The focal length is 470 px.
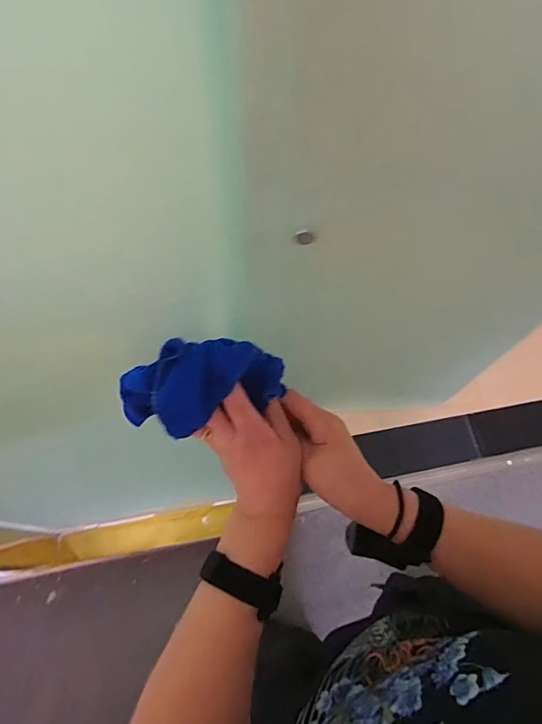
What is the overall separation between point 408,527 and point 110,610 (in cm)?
116.1

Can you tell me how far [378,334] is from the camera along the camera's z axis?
88.6 centimetres

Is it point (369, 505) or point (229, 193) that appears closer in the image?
point (369, 505)

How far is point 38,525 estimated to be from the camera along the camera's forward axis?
104.9cm

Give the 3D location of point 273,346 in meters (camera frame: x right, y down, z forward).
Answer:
(0.005, -0.032, 0.972)

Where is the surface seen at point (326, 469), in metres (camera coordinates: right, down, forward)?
(0.046, 0.089, 0.392)

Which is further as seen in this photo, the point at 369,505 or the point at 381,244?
the point at 381,244

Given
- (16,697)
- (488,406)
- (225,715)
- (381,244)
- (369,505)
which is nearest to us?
(225,715)

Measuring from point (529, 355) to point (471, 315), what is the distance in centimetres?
82.7

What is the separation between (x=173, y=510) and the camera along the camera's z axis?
1226mm

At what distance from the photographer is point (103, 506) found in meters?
1.159

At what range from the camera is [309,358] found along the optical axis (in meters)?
0.968

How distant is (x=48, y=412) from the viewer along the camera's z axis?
1091 millimetres

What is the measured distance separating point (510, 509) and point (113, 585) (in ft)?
3.635

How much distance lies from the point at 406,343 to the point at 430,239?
0.650ft

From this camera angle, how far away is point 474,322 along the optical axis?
30.46 inches

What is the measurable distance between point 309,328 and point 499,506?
2.712 ft

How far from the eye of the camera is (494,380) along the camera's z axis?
142.1 centimetres

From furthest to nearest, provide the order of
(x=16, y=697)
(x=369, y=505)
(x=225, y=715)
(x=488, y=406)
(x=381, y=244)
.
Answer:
(x=488, y=406), (x=16, y=697), (x=381, y=244), (x=369, y=505), (x=225, y=715)

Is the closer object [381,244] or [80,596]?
[381,244]

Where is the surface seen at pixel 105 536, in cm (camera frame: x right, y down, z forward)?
(-41.8, 44.1, 119.3)

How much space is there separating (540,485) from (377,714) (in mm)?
1295

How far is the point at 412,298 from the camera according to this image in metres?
0.823
